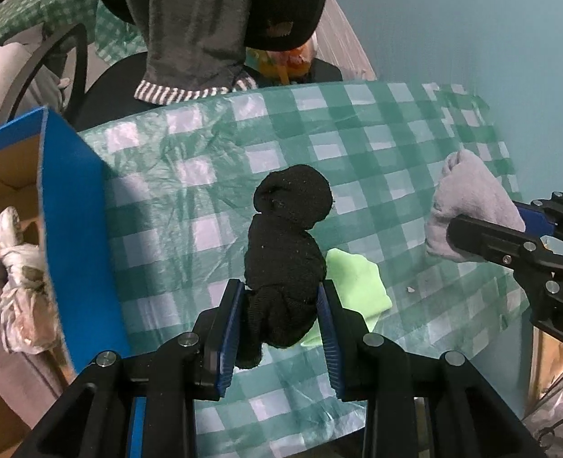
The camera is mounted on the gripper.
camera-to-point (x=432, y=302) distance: 283 mm.
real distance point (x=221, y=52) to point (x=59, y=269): 492 mm.
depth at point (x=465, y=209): 123 mm.
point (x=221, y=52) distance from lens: 453 mm.
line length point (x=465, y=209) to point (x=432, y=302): 203 mm.
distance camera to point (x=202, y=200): 252 mm.
